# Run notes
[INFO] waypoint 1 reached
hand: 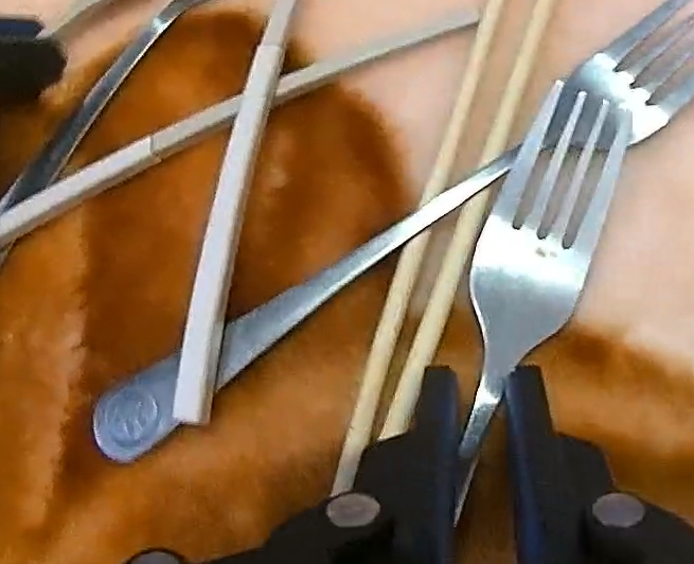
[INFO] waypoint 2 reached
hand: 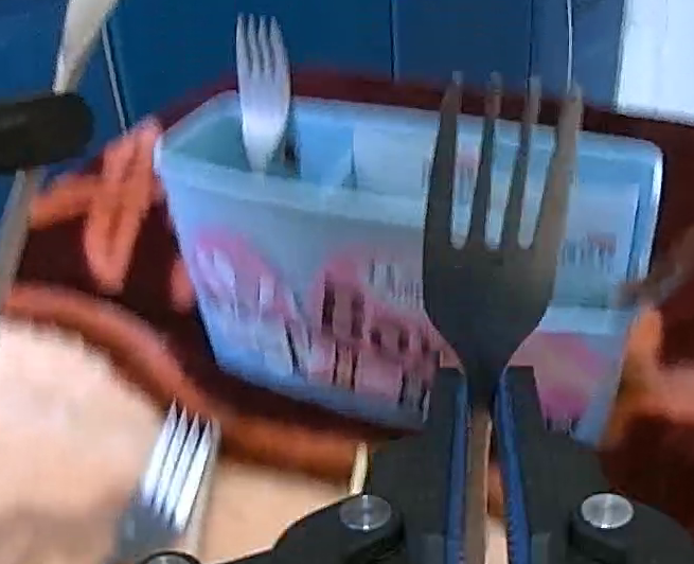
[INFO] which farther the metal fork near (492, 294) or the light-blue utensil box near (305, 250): The light-blue utensil box
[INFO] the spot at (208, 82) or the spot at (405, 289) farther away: The spot at (208, 82)
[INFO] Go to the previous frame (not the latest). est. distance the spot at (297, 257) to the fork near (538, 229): 5 centimeters
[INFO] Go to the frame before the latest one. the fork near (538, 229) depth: 13 centimeters
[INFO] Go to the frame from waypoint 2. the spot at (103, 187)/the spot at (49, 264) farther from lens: The spot at (103, 187)
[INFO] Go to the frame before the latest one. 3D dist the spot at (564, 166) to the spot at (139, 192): 10 centimeters
